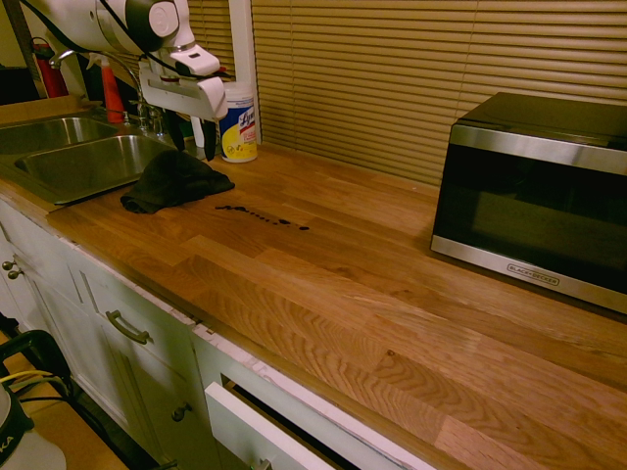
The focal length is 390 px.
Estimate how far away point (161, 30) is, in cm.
57.4
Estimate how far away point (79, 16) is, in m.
0.551
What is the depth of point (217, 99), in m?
0.684
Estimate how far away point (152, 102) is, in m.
0.772
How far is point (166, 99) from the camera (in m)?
0.744
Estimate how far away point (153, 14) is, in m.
0.555
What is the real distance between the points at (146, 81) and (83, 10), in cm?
20.3
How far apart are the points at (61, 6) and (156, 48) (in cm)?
13.2
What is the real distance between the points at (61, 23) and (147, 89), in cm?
20.5
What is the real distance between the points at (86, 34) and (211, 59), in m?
0.187
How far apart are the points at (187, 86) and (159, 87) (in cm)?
8.7
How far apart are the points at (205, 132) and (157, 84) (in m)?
0.127
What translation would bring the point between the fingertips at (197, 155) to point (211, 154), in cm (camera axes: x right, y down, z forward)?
3.8, 0.5, -3.5
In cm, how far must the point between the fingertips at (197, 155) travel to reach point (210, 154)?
5.3
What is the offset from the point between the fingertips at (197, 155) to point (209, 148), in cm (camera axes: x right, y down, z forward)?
3.8, -0.4, -4.8
